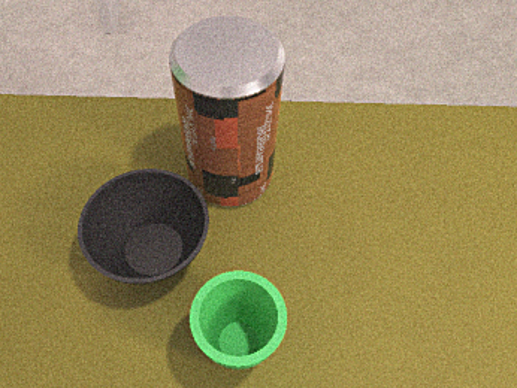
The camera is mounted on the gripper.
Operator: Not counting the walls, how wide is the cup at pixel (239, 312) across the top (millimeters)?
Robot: About 43 millimeters
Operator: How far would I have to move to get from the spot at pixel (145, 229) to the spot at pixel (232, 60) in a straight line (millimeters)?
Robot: About 142 millimeters
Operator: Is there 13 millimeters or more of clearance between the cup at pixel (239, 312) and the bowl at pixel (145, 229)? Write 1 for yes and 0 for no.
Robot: 1
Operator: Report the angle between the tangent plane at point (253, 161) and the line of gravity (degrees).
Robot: About 0°
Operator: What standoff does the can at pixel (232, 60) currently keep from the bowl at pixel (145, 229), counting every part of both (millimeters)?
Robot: About 12 millimeters
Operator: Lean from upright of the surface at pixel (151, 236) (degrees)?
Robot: About 90°
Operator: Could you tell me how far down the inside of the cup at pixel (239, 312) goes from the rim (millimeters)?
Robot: About 54 millimeters
